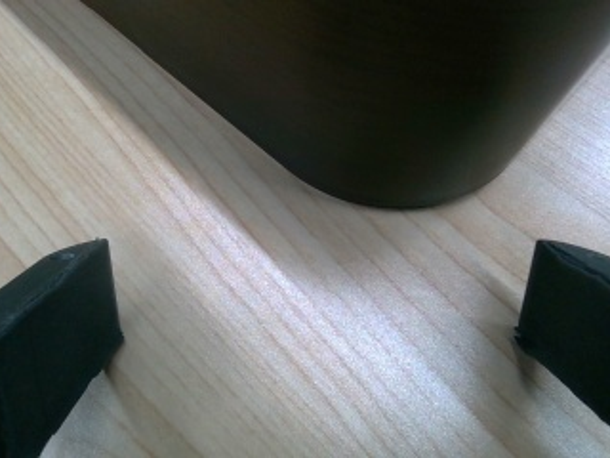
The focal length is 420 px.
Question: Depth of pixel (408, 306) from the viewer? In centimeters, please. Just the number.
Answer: 10.0

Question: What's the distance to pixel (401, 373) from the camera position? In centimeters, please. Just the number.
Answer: 9.3

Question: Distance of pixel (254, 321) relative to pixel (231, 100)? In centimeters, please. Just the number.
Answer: 5.9

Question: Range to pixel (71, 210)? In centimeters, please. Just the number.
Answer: 10.9

